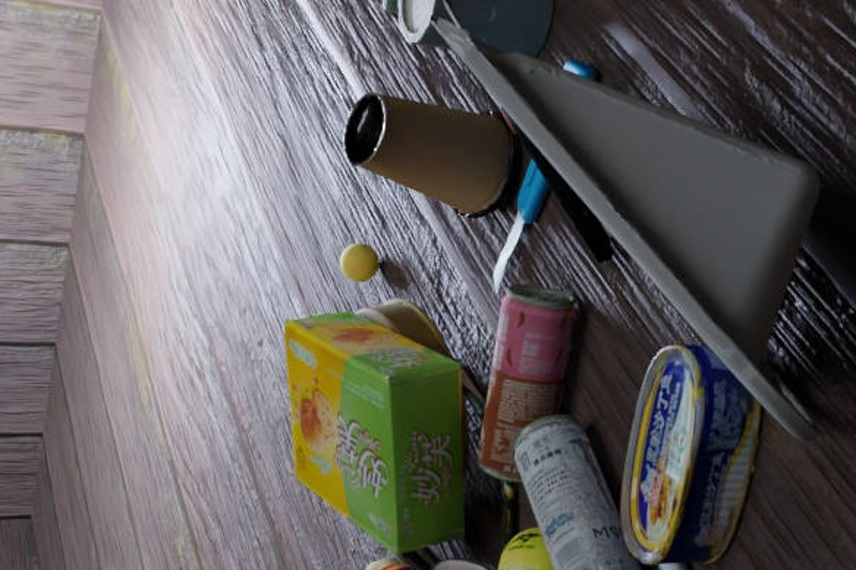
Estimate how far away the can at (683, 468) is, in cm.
86.0
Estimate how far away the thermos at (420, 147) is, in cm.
112.0
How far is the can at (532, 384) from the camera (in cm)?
104.7
